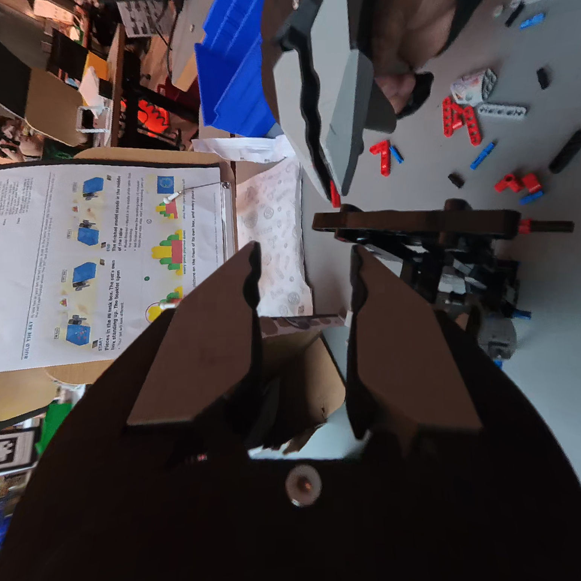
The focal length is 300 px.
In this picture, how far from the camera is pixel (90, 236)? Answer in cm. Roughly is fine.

42

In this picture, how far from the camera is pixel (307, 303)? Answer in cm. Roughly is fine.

41

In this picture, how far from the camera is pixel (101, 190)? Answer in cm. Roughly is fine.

44

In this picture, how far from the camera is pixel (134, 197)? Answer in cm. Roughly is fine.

45

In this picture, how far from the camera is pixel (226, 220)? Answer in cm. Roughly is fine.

44

